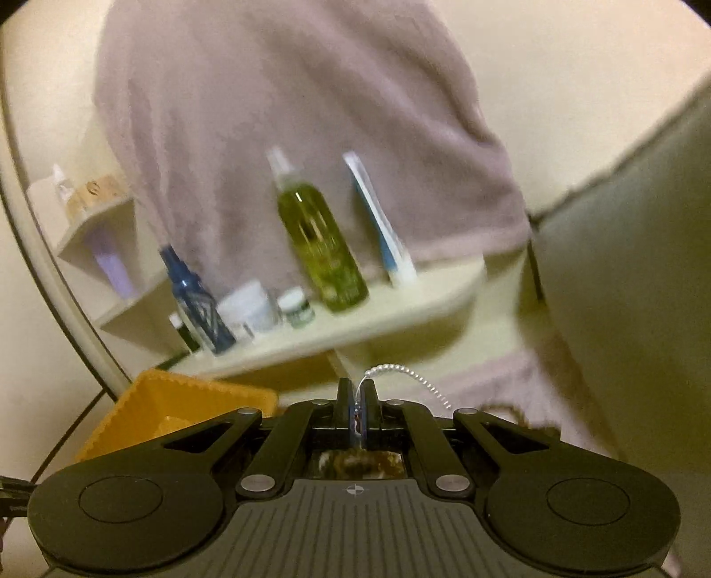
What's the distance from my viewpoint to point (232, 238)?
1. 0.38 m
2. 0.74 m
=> 1.
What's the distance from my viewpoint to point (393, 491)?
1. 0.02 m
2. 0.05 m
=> 2.
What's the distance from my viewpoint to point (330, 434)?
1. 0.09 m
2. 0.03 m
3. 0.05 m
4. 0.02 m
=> 1.
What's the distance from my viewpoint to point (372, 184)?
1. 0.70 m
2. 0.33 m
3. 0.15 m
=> 2.
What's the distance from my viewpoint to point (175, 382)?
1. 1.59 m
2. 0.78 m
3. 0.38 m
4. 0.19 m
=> 3.
